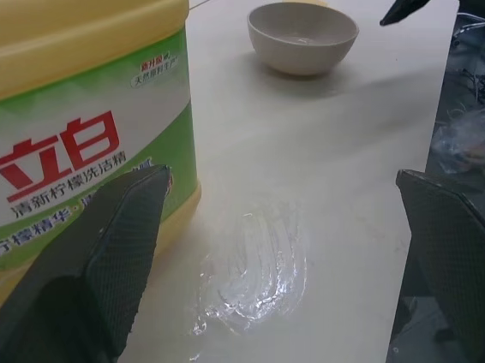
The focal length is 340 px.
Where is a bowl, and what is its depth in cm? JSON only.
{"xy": [294, 26], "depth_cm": 43.2}
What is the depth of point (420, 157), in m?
0.313
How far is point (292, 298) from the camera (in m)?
0.214
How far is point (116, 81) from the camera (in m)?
0.118
